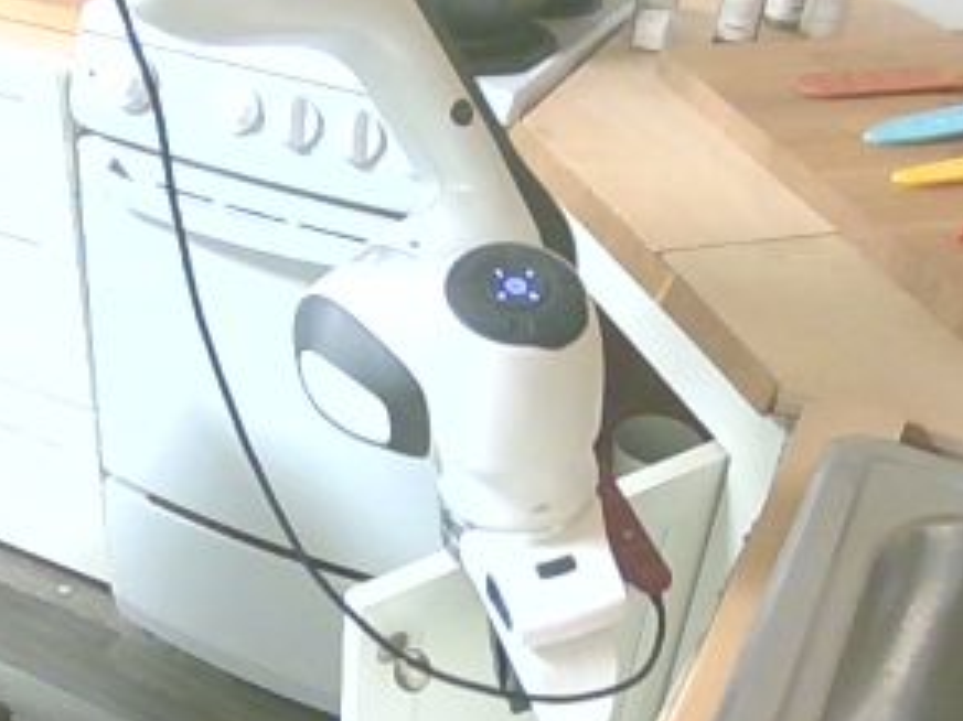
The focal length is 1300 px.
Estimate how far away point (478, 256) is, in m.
0.63
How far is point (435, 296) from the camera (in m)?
0.63
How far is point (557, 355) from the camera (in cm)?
60.9
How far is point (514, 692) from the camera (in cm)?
83.4
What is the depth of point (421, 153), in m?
0.73
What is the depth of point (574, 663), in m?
0.69
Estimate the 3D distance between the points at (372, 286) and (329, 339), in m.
0.04
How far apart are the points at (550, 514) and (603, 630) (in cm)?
7.1
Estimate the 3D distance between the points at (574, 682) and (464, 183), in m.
0.28
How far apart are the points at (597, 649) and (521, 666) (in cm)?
6.6
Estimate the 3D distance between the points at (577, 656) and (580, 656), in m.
0.002
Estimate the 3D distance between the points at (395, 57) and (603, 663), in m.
0.34
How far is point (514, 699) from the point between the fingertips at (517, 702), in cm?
2.5
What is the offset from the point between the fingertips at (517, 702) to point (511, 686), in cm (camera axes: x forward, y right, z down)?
-4.2, -0.9, -1.8
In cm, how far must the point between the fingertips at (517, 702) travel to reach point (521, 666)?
13.1
